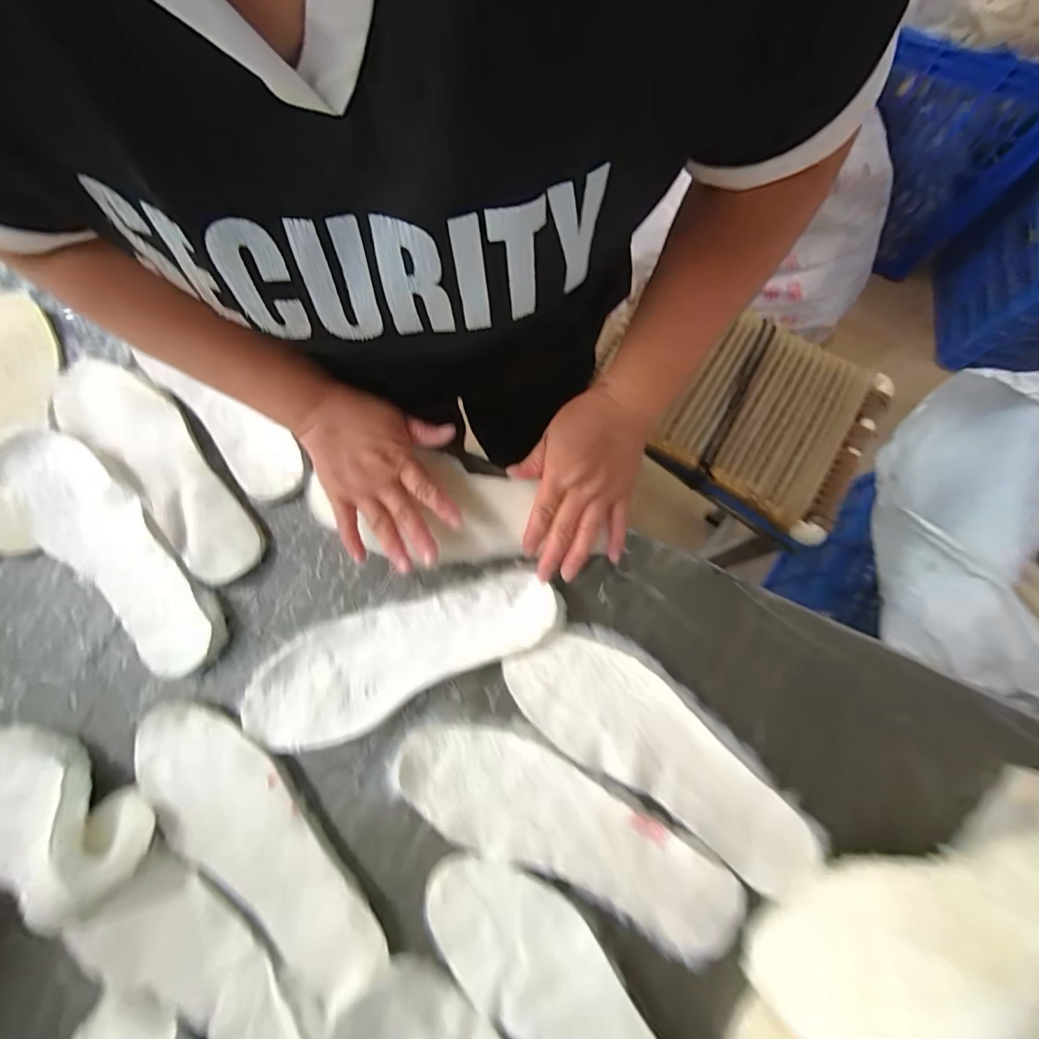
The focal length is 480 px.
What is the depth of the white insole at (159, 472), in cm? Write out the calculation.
Edges: (71, 365), (256, 566)
True size ≈ 26.3 cm
Size in pixels = √((256 - 71)² + (566 - 365)²) = 273 px
Distance from the camera = focal length × true size / size in pixels = 480 × 26.3 / 273 = 46.2 cm
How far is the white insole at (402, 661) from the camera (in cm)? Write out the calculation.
Edges: (245, 730), (545, 581)
True size ≈ 28.5 cm
Size in pixels = √((545 - 245)² + (730 - 581)²) = 335 px
Distance from the camera = focal length × true size / size in pixels = 480 × 28.5 / 335 = 40.8 cm
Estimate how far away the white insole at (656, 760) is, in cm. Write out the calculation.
Edges: (541, 646), (795, 882)
True size ≈ 27.8 cm
Size in pixels = √((795 - 541)² + (882 - 646)²) = 347 px
Distance from the camera = focal length × true size / size in pixels = 480 × 27.8 / 347 = 38.5 cm
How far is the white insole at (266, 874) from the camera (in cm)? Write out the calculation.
Edges: (144, 715), (371, 976)
True size ≈ 27.4 cm
Size in pixels = √((371 - 144)² + (976 - 715)²) = 346 px
Distance from the camera = focal length × true size / size in pixels = 480 × 27.4 / 346 = 38.0 cm
